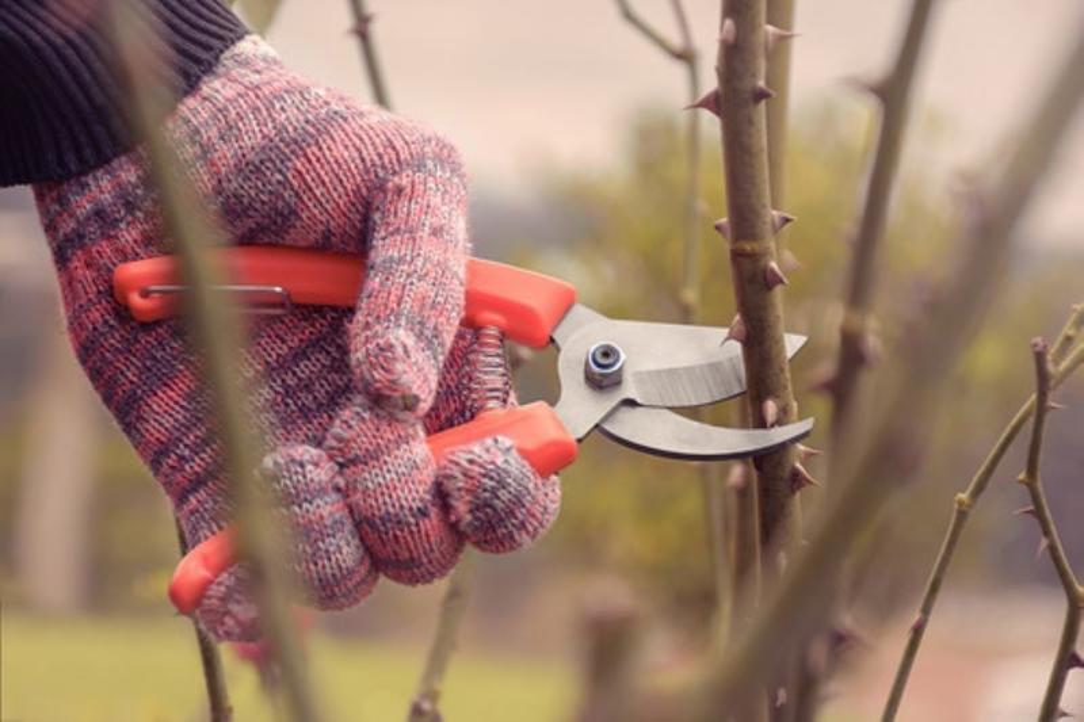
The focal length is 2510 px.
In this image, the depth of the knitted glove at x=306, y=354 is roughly 70 centimetres.
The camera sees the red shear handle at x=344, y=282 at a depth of 70 centimetres.
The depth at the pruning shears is 71 centimetres.
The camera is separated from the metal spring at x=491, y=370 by 71 centimetres.
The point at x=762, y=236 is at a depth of 67 centimetres.
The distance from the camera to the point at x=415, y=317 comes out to 66 centimetres.
